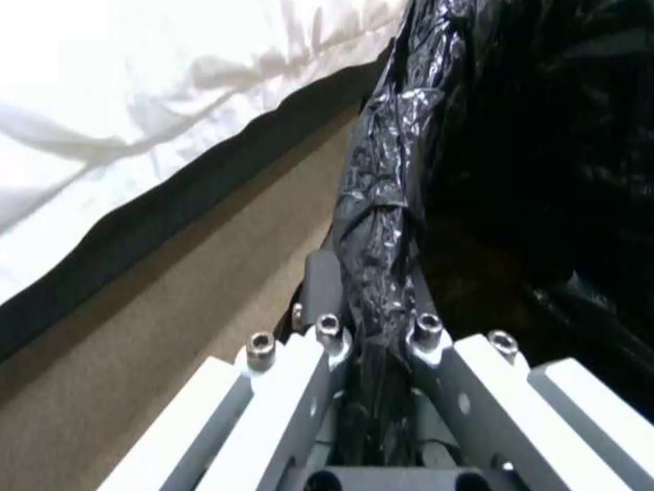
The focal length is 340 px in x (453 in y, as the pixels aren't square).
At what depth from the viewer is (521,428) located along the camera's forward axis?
2.55 inches

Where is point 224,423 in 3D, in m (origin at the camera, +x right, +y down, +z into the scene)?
(-0.022, 0.029, 0.074)

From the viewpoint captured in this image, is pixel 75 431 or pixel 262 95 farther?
pixel 75 431

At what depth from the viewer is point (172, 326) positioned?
23.29 inches

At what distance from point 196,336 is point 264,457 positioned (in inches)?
22.71

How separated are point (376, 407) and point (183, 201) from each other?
0.382 meters

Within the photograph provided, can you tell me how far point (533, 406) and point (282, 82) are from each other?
1.374ft

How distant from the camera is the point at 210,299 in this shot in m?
0.641

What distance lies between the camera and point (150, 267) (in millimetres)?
646

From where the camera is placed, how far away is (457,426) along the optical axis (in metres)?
0.086

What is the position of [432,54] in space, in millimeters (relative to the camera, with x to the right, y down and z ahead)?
(42, -57, 136)

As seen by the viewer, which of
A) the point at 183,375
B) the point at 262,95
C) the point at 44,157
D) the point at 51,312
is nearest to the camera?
the point at 44,157

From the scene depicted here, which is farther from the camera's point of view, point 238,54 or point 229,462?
point 238,54

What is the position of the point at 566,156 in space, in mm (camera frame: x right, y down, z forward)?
(130, -36, 185)

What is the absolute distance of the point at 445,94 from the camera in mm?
136

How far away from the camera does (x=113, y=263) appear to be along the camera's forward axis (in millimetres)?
361

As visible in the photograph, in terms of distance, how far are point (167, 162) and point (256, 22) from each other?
0.133 m

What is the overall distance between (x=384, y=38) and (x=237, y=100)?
13.73 inches

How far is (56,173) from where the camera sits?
0.704 ft

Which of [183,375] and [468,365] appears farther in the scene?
[183,375]

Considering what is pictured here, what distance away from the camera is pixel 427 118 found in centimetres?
12.8

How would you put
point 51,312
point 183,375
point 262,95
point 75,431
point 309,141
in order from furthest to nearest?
point 309,141 → point 183,375 → point 75,431 → point 262,95 → point 51,312

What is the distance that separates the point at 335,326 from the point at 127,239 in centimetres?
34.3
